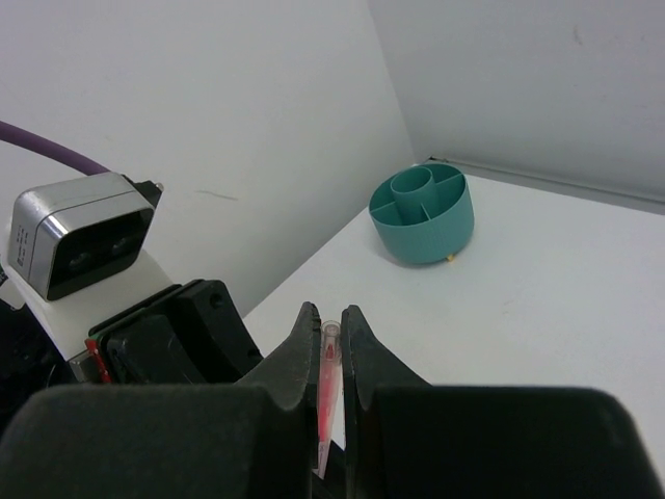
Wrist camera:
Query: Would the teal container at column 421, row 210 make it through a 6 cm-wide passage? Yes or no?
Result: no
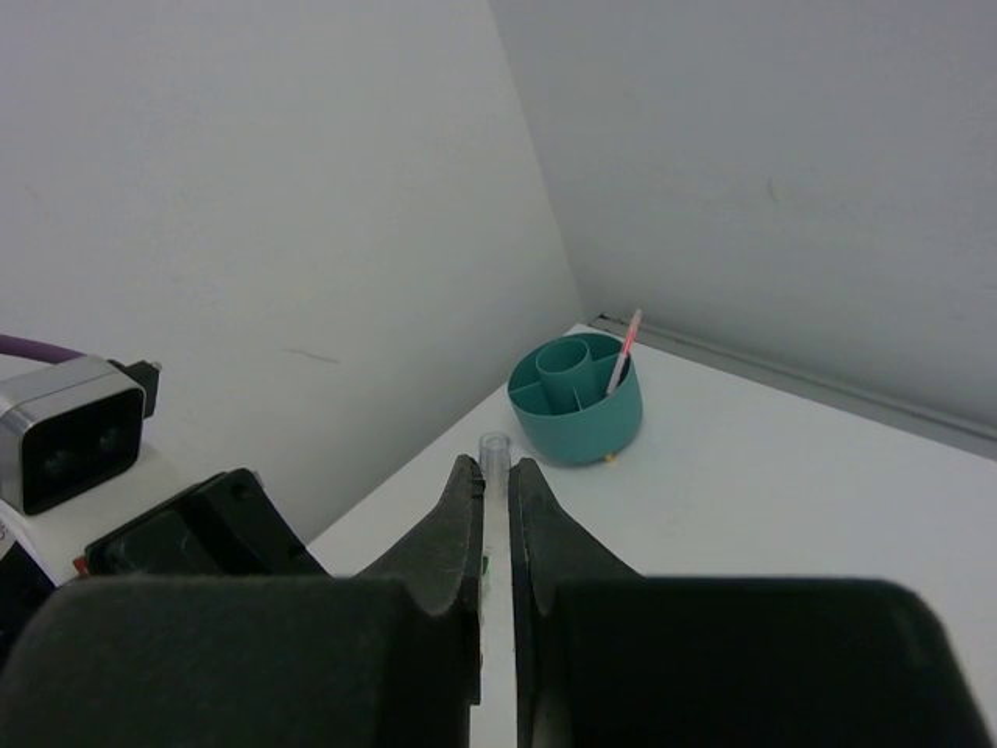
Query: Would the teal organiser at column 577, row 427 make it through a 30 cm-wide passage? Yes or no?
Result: yes
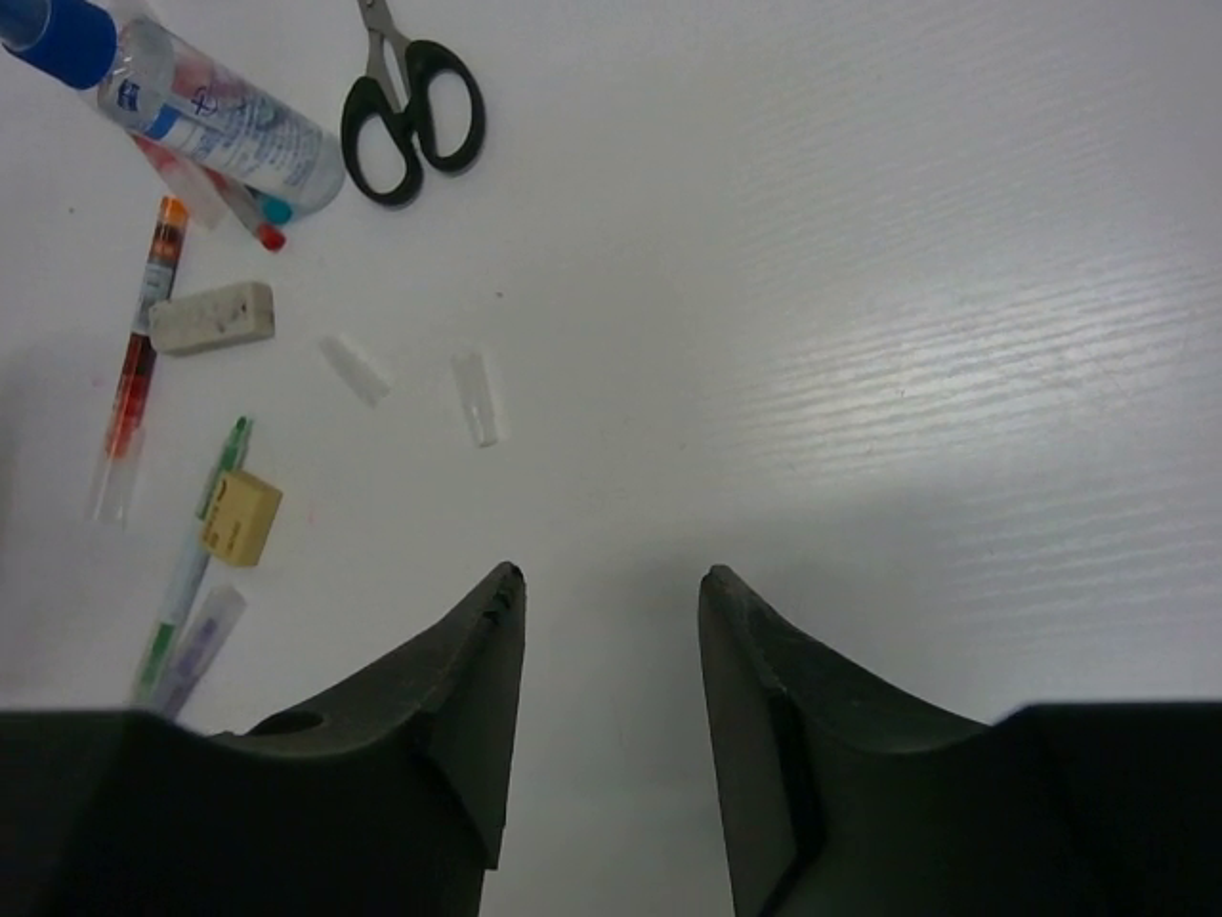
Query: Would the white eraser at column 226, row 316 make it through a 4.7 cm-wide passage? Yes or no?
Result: yes
